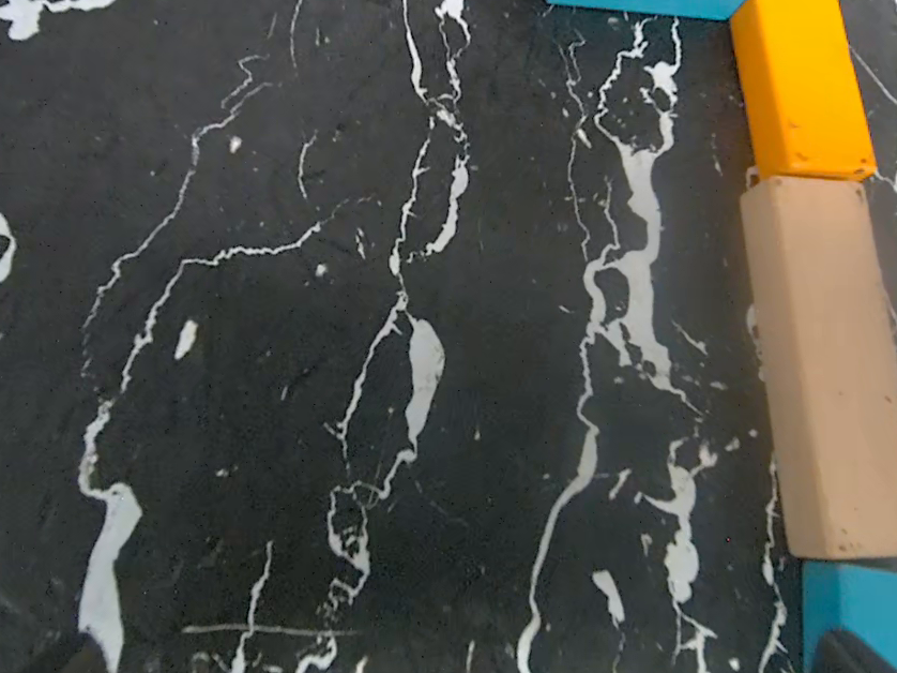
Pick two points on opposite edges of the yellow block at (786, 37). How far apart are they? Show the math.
True span ≈ 3.2 cm
Edge pixels: (735, 46), (844, 27)
Apparent span = √((844 - 735)² + (46 - 27)²) = 111 px
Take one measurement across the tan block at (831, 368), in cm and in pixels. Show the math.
True span ≈ 3.3 cm
Edge pixels: (767, 380), (895, 357)
Apparent span = √((895 - 767)² + (380 - 357)²) = 130 px
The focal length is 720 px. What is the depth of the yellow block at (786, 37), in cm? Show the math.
Depth = focal length · true span / apparent span = 720 · 3.2 / 111 = 20.8 cm
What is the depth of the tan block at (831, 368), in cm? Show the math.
Depth = focal length · true span / apparent span = 720 · 3.3 / 130 = 18.3 cm
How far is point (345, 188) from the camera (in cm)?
17.9
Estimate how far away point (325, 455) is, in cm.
16.1
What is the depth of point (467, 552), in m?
0.161
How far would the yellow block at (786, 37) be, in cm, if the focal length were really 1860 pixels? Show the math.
Depth = focal length · true span / apparent span = 1860 · 3.2 / 111 = 53.6 cm
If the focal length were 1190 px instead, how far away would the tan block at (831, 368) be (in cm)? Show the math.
Depth = focal length · true span / apparent span = 1190 · 3.3 / 130 = 30.2 cm
